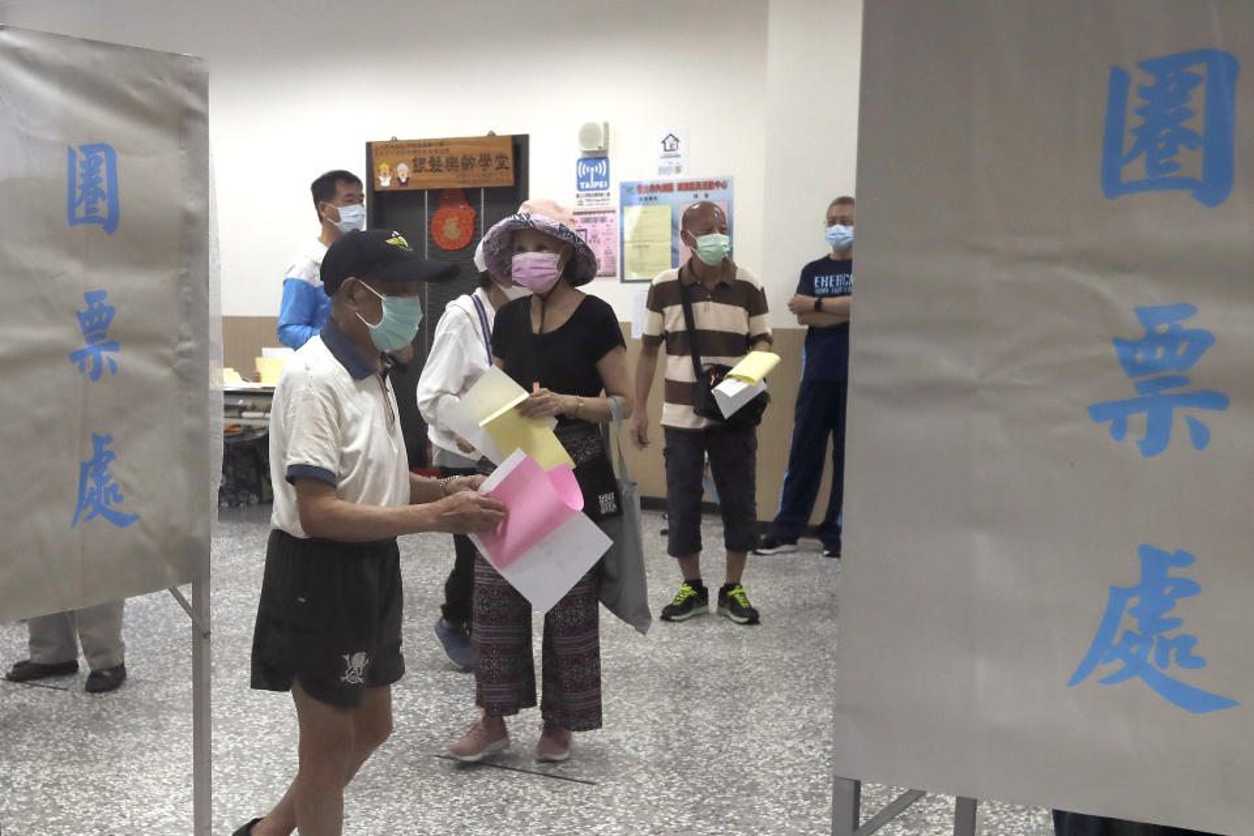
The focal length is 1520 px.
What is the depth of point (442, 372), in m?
4.841
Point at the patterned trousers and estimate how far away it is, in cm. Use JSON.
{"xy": [557, 651], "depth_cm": 454.8}
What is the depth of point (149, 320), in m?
3.533
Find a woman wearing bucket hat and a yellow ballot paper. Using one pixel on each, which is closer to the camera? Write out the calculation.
Woman wearing bucket hat: pixel (578, 400), depth ≈ 443.3 cm
Yellow ballot paper: pixel (508, 422), depth ≈ 386.9 cm
Comparison: 386.9 < 443.3
Closer to the camera: yellow ballot paper
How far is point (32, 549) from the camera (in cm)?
339.7
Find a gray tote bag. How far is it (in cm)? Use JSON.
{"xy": [625, 546], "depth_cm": 458.5}
